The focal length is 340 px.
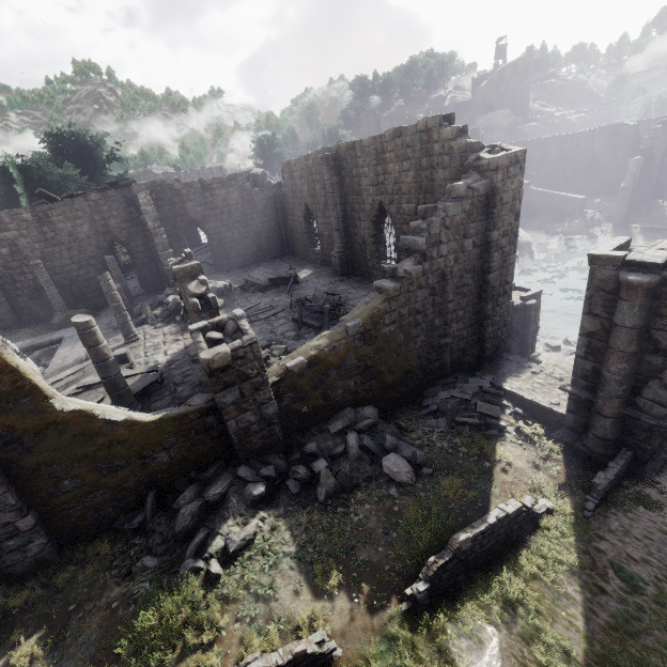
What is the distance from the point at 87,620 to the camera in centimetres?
652

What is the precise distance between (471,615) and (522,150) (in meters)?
12.1

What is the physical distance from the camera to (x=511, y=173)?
10.8m

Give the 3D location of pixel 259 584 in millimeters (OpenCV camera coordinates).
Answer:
(-1503, 5068, 6850)

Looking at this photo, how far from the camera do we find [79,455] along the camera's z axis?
7.47 meters

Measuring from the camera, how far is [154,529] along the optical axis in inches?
318

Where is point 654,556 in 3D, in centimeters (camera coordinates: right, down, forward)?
(637, 443, 678)

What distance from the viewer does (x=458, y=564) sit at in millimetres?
6491

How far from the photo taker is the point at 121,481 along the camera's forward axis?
807 centimetres

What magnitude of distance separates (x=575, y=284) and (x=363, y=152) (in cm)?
2206

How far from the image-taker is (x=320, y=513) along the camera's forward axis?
821 centimetres

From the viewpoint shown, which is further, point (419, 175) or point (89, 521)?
point (419, 175)

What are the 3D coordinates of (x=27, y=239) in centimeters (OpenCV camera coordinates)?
(-1863, -567, 2073)

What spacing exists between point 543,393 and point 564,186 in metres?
45.0

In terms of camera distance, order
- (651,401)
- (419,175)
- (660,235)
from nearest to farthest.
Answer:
(651,401)
(419,175)
(660,235)

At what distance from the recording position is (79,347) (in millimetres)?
15738

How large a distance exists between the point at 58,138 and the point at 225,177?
29.3m

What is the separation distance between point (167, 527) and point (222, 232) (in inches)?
878

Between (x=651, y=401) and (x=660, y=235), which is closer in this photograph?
(x=651, y=401)

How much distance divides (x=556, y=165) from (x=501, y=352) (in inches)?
1722

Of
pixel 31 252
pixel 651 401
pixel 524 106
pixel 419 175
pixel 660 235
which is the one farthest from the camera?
pixel 524 106

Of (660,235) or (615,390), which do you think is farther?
(660,235)

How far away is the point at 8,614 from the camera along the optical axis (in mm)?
6776
